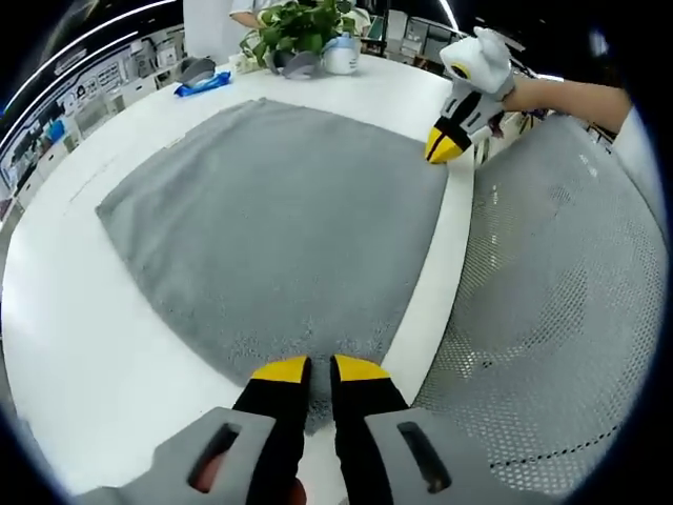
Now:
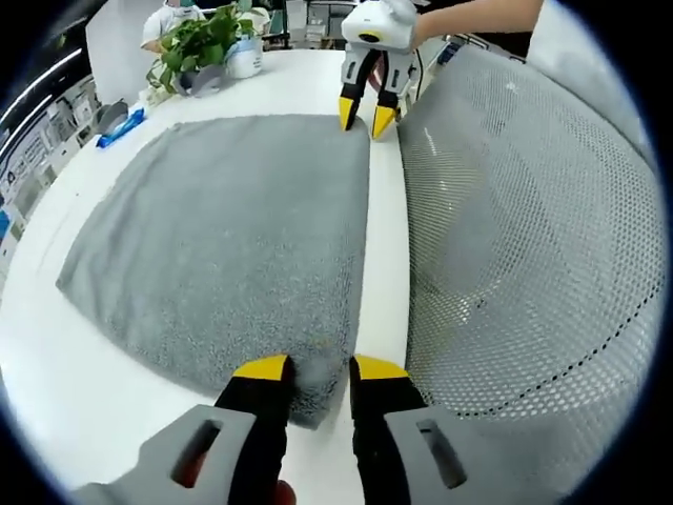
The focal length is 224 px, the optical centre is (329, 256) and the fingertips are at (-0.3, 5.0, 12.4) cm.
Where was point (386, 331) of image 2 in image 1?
[407, 366]
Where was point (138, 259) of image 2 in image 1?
[188, 217]
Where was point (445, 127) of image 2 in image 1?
[517, 186]
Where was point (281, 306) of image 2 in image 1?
[321, 313]
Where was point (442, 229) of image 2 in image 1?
[480, 281]
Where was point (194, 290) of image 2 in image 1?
[238, 267]
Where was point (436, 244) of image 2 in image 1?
[472, 294]
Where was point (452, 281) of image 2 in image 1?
[471, 333]
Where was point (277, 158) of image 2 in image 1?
[356, 166]
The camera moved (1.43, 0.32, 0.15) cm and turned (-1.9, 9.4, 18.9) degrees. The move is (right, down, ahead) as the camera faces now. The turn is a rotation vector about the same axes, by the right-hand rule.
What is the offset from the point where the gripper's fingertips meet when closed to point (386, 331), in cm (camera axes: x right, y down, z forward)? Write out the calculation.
Match in image 1: (407, 366)
Lens distortion: too large to triangulate
Depth by eye ≈ 13.2 cm
Right of the camera ≈ 3.6 cm
Down from the camera ≈ 4.8 cm
Offset = (right, down, depth) - fingertips = (3.6, 4.8, 13.2) - (-0.3, 5.0, 12.4) = (3.9, -0.2, 0.8) cm
Would closing now pinch that exact spot? maybe
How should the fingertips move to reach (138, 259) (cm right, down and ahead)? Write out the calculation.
Match in image 1: (188, 217)
Lens distortion: too large to triangulate
Depth by eye ≈ 14.8 cm
Right of the camera ≈ -17.4 cm
Down from the camera ≈ 0.3 cm
Offset = (right, down, depth) - fingertips = (-17.4, 0.3, 14.8) - (-0.3, 5.0, 12.4) = (-17.1, -4.7, 2.4) cm
Would closing now pinch that exact spot? no
